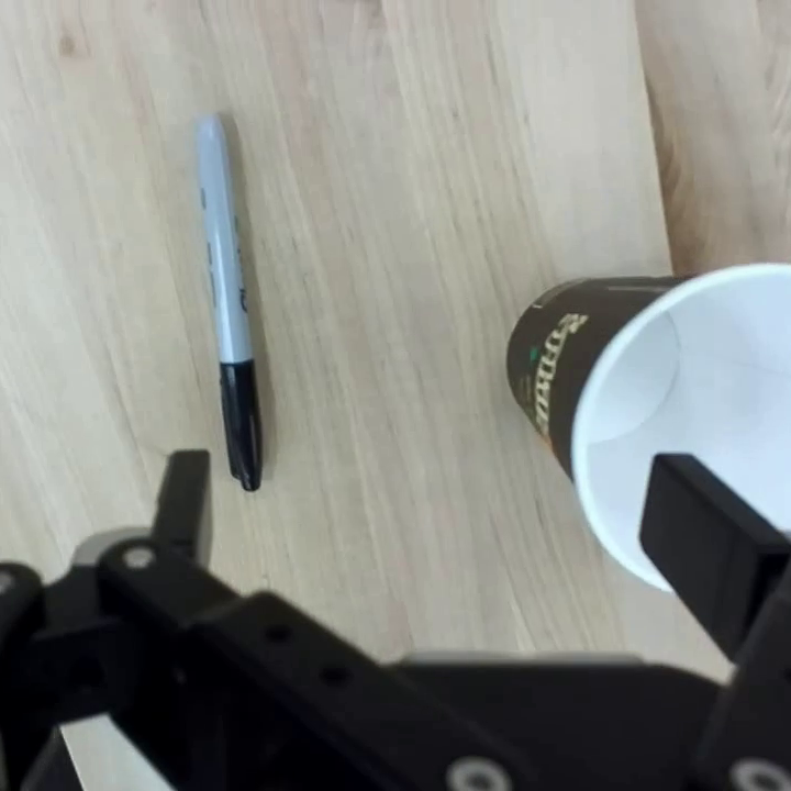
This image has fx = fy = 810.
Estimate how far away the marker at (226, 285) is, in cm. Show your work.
Physical size ≈ 13.6 cm
Opposite edges: (208, 115), (249, 490)
Apparent size = sqrt((249 - 208)^2 + (490 - 115)^2) = 377 px
Depth = focal length * physical size / apparent size = 810 * 13.6 / 377 = 29.2 cm
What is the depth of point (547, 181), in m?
0.29
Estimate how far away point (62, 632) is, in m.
0.11
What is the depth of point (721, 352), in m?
0.27
